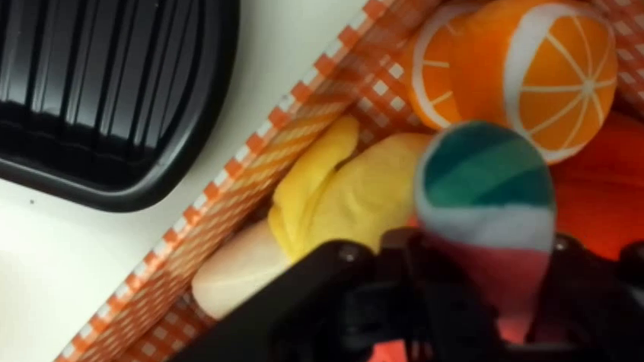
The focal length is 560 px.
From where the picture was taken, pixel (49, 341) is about 323 mm away.
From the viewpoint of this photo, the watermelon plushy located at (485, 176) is 118 mm away.
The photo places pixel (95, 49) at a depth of 265 mm.
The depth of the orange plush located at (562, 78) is 156 mm.
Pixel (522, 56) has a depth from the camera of 154 mm.
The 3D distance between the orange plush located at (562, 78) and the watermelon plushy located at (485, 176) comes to 58 mm.
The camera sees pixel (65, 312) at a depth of 316 mm.
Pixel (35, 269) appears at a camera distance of 310 mm.
